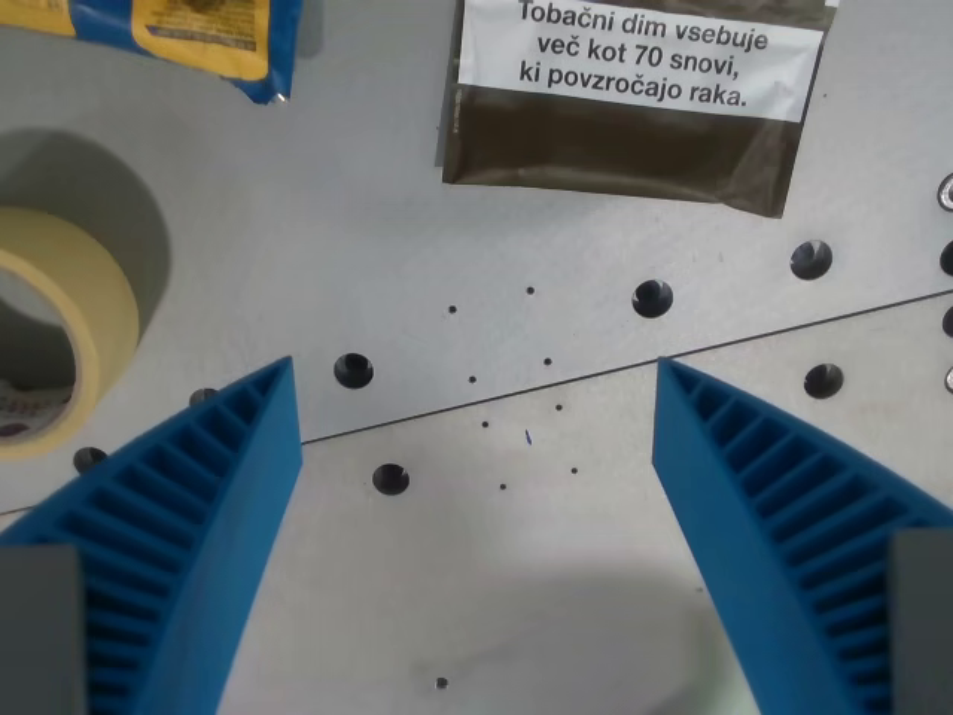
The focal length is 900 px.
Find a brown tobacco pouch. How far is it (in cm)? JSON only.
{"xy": [633, 105], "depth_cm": 36.2}
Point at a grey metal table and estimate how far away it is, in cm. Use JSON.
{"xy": [492, 596], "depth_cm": 47.2}
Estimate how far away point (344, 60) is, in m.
0.359
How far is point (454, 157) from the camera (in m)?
0.366
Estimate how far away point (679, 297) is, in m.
0.404
